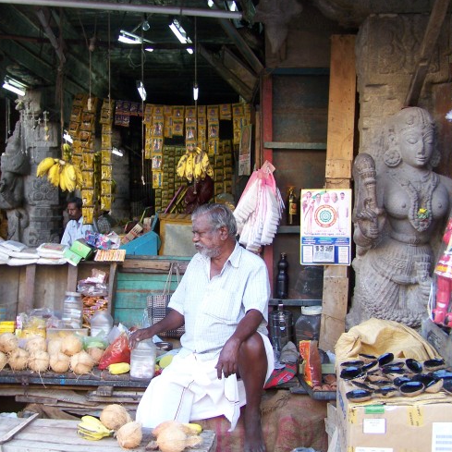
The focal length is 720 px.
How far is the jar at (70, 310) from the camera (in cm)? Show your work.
Edge pixels: (74, 291), (71, 328)
True size ~ 20.6 cm
Size in the image = sqrt((74 - 71)**2 + (328 - 291)**2) = 37 px
Distance from the camera = focal length * true size / size in the image = 720 * 20.6 / 37 = 400.9 cm
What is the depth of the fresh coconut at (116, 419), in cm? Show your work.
Edge pixels: (102, 423), (126, 409)
True size ~ 10.9 cm
Size in the image = sqrt((126 - 102)**2 + (423 - 409)**2) = 28 px
Distance from the camera = focal length * true size / size in the image = 720 * 10.9 / 28 = 280.3 cm
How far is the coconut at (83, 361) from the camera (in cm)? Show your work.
Edge pixels: (69, 362), (94, 362)
True size ~ 12.8 cm
Size in the image = 94 - 69 = 25 px
Distance from the camera = focal length * true size / size in the image = 720 * 12.8 / 25 = 368.6 cm
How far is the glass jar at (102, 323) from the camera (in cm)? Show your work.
Edge pixels: (103, 310), (103, 337)
True size ~ 14.2 cm
Size in the image = 337 - 310 = 27 px
Distance from the camera = focal length * true size / size in the image = 720 * 14.2 / 27 = 378.7 cm
